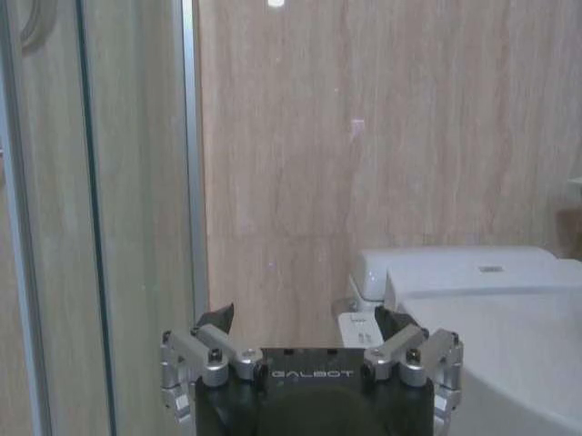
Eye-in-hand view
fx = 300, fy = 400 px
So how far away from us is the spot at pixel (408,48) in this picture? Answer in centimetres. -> Roughly 72.4 cm from the viewpoint.
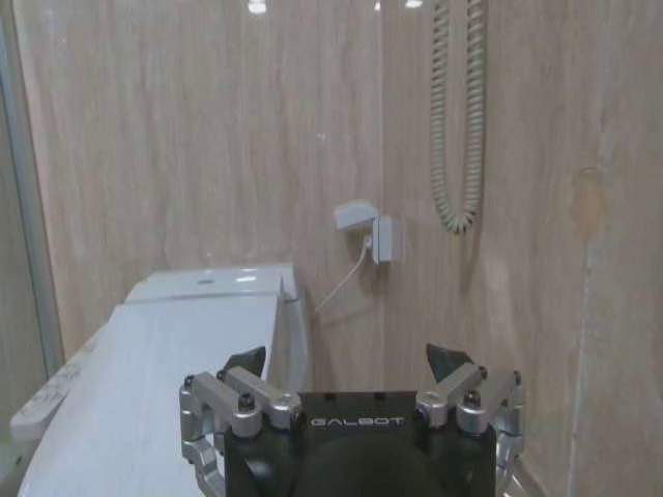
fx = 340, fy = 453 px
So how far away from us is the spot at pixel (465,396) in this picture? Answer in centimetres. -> Roughly 14.6 cm from the viewpoint.
